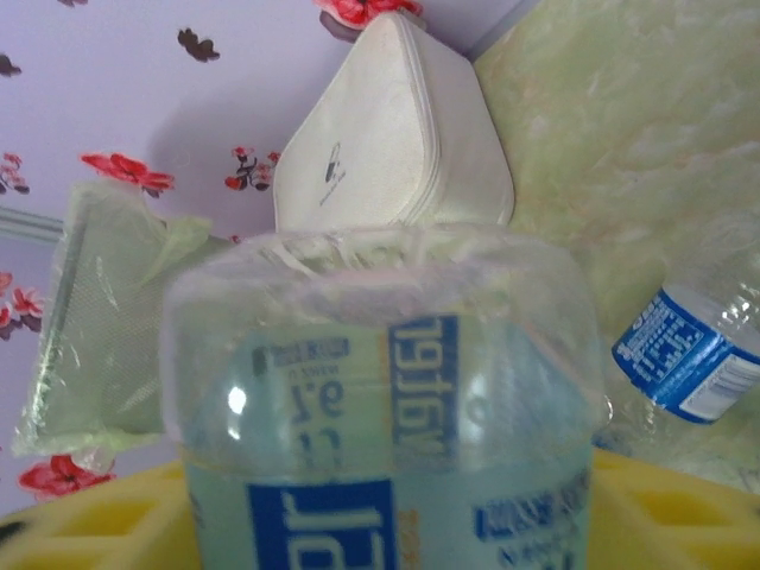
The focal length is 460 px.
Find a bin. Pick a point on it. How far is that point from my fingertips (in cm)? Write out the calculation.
Where the fingertips would meet: pixel (392, 467), depth: about 9.3 cm
Bin: pixel (101, 321), depth: about 38.1 cm
Ahead = object depth - fingertip depth = 38.1 - 9.3 = 28.8 cm
Right of the fingertips: about -23.6 cm
Down from the fingertips: about -0.7 cm
Straight-line distance = sqrt(ahead^2 + right^2 + down^2) = sqrt(28.8^2 + (-23.6)^2 + (-0.7)^2) = 37.2 cm
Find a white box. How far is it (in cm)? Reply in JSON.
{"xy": [391, 143], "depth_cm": 36.9}
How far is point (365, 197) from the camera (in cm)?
38.6
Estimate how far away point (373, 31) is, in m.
0.427
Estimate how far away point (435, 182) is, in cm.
33.0
